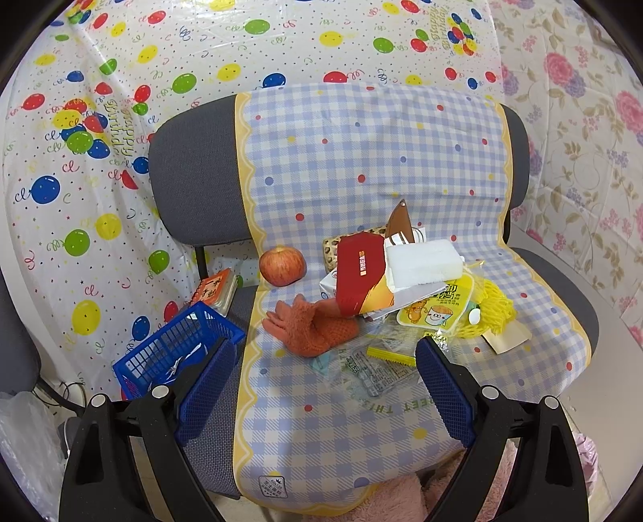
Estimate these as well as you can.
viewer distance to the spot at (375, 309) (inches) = 11.8
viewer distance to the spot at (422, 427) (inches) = 8.2
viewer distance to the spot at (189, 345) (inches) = 12.7
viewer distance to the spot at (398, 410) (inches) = 9.1
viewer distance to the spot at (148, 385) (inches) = 10.2
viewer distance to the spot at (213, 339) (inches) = 13.2
